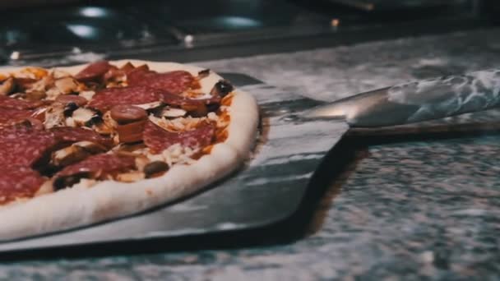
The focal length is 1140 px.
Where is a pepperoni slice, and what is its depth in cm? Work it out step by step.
Location: (99, 167)
Endpoints: (56, 173), (135, 161)
Span in the image = sqrt((135 - 56)^2 + (173 - 161)^2) = 80 px
Real span ≈ 6.0 cm
Distance = focal length * real span / span in the image = 1140 * 6.0 / 80 = 85.5 cm
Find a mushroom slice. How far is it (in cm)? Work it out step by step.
Location: (75, 153)
Endpoints: (51, 160), (101, 145)
Span in the image = sqrt((101 - 51)^2 + (160 - 145)^2) = 52 px
Real span ≈ 4.0 cm
Distance = focal length * real span / span in the image = 1140 * 4.0 / 52 = 87.7 cm
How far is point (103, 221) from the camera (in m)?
0.805
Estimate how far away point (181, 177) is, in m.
0.835
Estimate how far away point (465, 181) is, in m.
0.911
